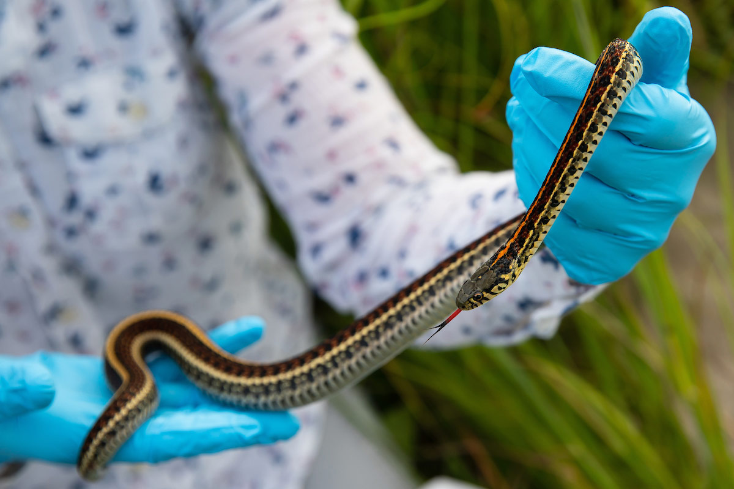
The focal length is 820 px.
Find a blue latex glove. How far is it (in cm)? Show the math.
Position in the image: (625, 153)
Edges: (592, 282), (649, 11)
Span in pixels = √((649 - 592)² + (282 - 11)²) = 277 px
Real span ≈ 11.5 cm
Distance = focal length · real span / span in pixels = 820 · 11.5 / 277 = 34.0 cm
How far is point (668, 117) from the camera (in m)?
0.318
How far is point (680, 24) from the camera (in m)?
0.315
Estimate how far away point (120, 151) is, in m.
0.472
